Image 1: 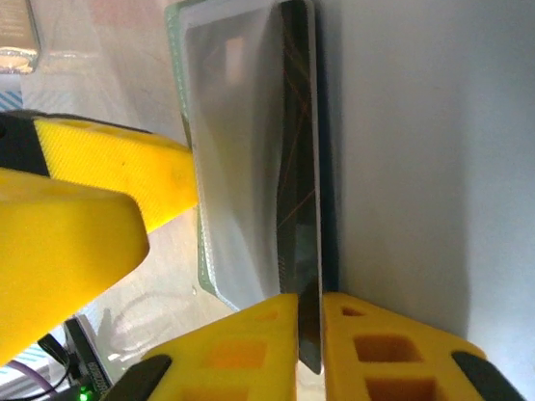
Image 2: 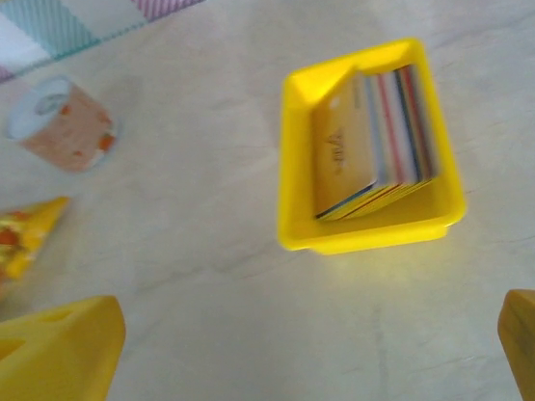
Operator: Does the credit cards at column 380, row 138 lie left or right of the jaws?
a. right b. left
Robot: a.
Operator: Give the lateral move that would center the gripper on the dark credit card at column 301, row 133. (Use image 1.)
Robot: 0.2 cm left
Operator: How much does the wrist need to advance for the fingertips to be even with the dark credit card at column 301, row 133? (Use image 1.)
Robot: 0.9 cm
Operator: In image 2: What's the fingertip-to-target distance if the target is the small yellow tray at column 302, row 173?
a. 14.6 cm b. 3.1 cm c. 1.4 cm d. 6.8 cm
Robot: a.
